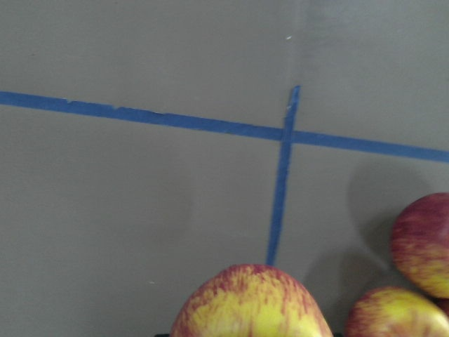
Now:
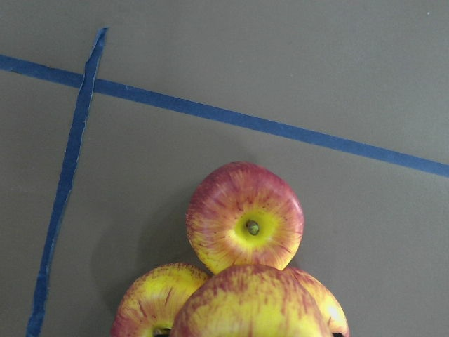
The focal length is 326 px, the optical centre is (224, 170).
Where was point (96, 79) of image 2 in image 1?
[294, 131]
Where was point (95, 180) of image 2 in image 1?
[301, 220]
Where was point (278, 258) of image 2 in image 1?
out of view
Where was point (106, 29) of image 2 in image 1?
[300, 87]
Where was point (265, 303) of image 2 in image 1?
moved
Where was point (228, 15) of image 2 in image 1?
[396, 62]
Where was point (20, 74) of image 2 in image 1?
[231, 134]
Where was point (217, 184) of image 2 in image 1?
[447, 218]
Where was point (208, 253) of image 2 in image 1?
[447, 278]
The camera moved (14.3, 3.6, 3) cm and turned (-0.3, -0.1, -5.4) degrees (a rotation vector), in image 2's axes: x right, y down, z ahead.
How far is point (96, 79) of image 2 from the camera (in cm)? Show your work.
In image 1: (294, 131)
Lens distortion: small
With the camera's turn undone = (294, 131) rotated by (0.3, 0.1, 5.4) degrees = (298, 136)
Parallax in x = 298 − 96 = 202 px
Pixels from centre = 298 − 224 = 74 px
Depth = (focal length × move right − pixels from centre × move ahead) ÷ parallax = (326 × 14.3 − 74 × 3) ÷ 202 = (4661.8 − 222) ÷ 202 = 4439.8 ÷ 202 = 22.0 cm
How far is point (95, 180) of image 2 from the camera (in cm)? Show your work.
In image 1: (301, 220)
Lens distortion: small
With the camera's turn undone = (301, 220) rotated by (0.3, 0.1, 5.4) degrees = (297, 225)
Parallax in x = 297 − 95 = 202 px
Pixels from centre = 297 − 224 = 73 px
Depth = (focal length × move right − pixels from centre × move ahead) ÷ parallax = (326 × 14.3 − 73 × 3) ÷ 202 = (4661.8 − 219) ÷ 202 = 4442.8 ÷ 202 = 22.0 cm
